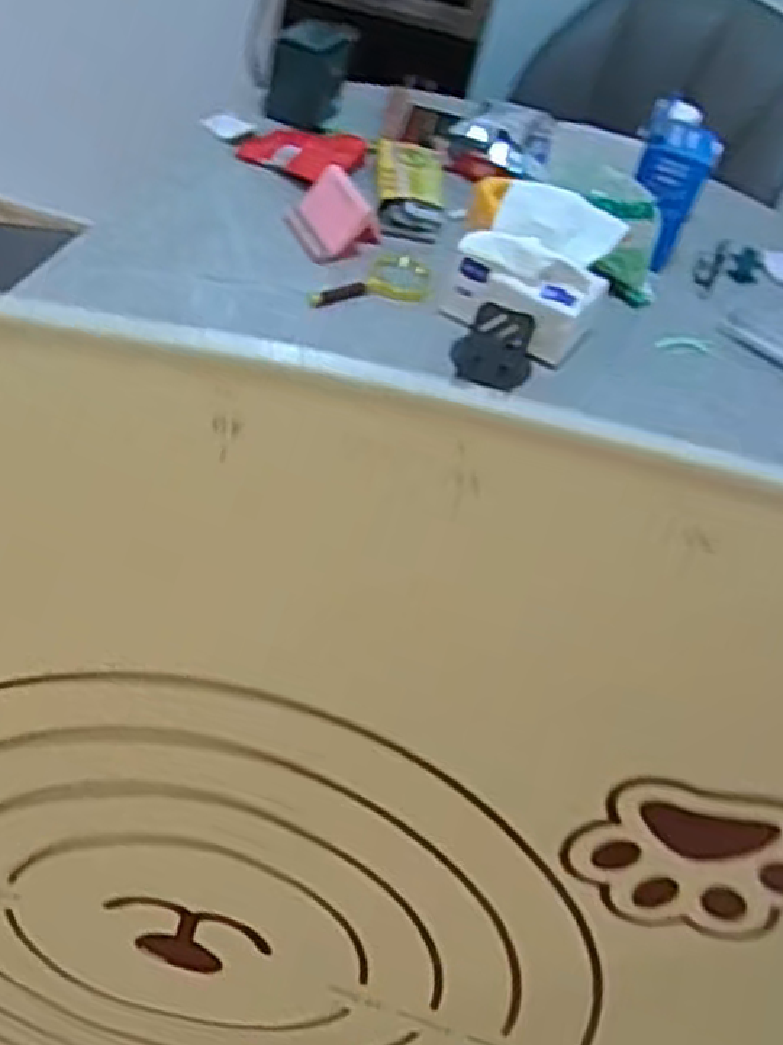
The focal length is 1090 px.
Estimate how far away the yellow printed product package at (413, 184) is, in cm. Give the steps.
Opposite edges: (408, 142), (408, 236)
Real span ≈ 11.2 cm
Apparent span = 236 − 142 = 94 px
Distance = focal length × real span / apparent span = 1090 × 11.2 / 94 = 129.9 cm
